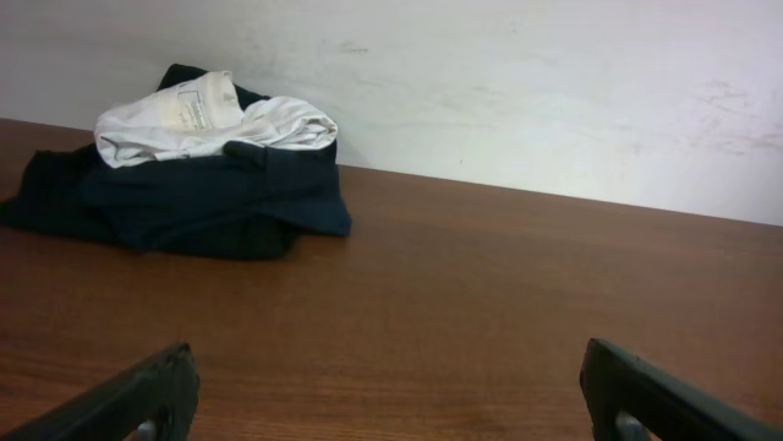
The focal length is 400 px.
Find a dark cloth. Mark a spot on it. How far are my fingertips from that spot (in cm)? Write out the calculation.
Where the fingertips would meet: pixel (389, 361), depth ≈ 9.5 cm
Dark cloth: pixel (226, 207), depth ≈ 36.9 cm
Forward = object depth - fingertip depth = 36.9 - 9.5 = 27.4 cm
Right of the fingertips ≈ -15.4 cm
Down from the fingertips ≈ -4.6 cm
Straight-line distance = sqrt(forward^2 + right^2 + down^2) = sqrt(27.4^2 + (-15.4)^2 + (-4.6)^2) = 31.8 cm
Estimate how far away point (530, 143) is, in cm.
61.4
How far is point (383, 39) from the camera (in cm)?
54.1
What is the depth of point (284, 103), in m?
0.514
